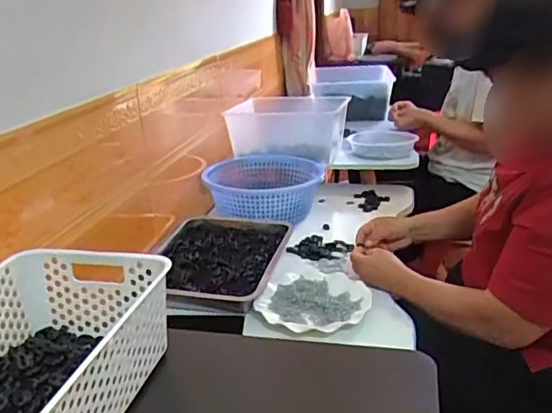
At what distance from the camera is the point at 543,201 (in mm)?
743

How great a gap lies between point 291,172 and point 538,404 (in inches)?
32.59

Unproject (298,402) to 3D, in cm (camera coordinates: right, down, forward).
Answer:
(2.7, 23.1, 66.0)

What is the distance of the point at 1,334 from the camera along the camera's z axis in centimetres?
65.2

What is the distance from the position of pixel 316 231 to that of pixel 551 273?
1.915ft

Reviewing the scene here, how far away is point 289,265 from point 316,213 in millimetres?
287

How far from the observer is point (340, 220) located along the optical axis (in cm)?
129.5

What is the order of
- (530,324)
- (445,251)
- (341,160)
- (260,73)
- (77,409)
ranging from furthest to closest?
(260,73) > (445,251) > (341,160) > (530,324) > (77,409)

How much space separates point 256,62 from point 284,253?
1.077 meters

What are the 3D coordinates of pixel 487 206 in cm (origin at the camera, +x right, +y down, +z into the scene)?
(35.0, -0.1, 92.6)

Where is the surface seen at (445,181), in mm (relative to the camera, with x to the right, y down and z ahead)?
(561, -83, 1851)

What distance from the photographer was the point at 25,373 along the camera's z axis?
0.606 m

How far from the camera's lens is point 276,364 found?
2.194ft

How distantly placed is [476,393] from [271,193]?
0.566 m

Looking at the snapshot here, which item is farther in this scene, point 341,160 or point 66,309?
point 341,160

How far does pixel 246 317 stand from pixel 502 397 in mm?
414

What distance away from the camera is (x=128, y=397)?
0.576 m

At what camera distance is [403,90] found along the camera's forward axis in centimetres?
231.4

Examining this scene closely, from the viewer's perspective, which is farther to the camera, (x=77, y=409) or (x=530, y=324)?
(x=530, y=324)

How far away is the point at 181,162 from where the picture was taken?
1466 mm

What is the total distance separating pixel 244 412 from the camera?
665 mm

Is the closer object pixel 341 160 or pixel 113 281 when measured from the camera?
pixel 113 281

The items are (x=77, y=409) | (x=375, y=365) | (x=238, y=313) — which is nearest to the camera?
(x=77, y=409)
